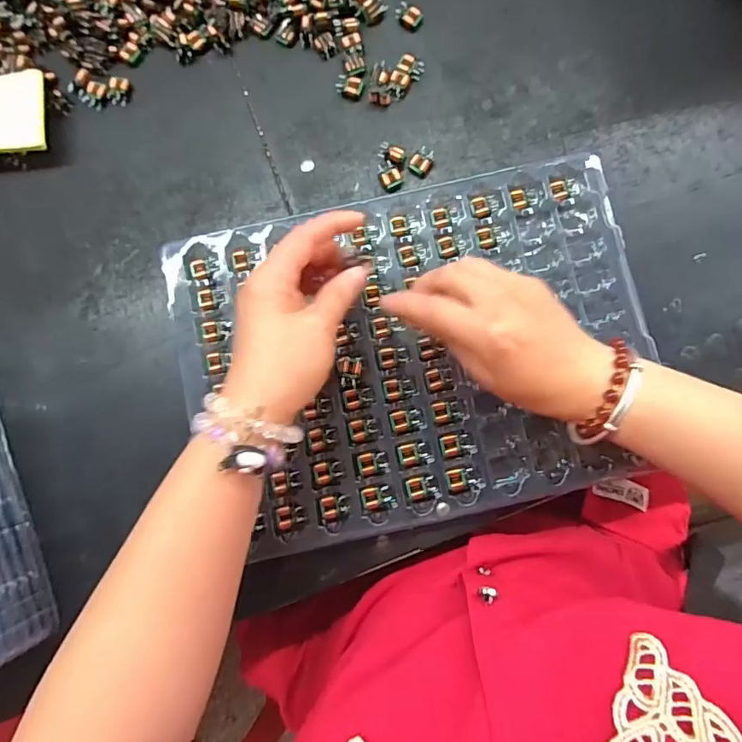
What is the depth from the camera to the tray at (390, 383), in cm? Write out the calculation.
Edge pixels: (186, 412), (643, 311)
Actual span parallel to the image plane ≈ 34.2 cm
Apparent span = √((643 − 186)² + (412 − 311)²) = 468 px
Focal length ≈ 480 px
Distance from the camera = focal length × actual span / apparent span = 480 × 34.2 / 468 = 35.1 cm
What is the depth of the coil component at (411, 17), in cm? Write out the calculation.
Edge pixels: (410, 4), (410, 32)
Actual span parallel to the image plane ≈ 2.3 cm
Apparent span = 32 − 4 = 28 px
Distance from the camera = focal length × actual span / apparent span = 480 × 2.3 / 28 = 39.4 cm
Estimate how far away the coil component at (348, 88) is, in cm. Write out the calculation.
Edge pixels: (335, 86), (364, 86)
Actual span parallel to the image plane ≈ 2.4 cm
Apparent span = 364 − 335 = 29 px
Distance from the camera = focal length × actual span / apparent span = 480 × 2.4 / 29 = 39.7 cm
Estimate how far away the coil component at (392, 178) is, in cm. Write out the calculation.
Edge pixels: (391, 166), (391, 192)
Actual span parallel to the image plane ≈ 2.1 cm
Apparent span = 192 − 166 = 26 px
Distance from the camera = focal length × actual span / apparent span = 480 × 2.1 / 26 = 38.8 cm
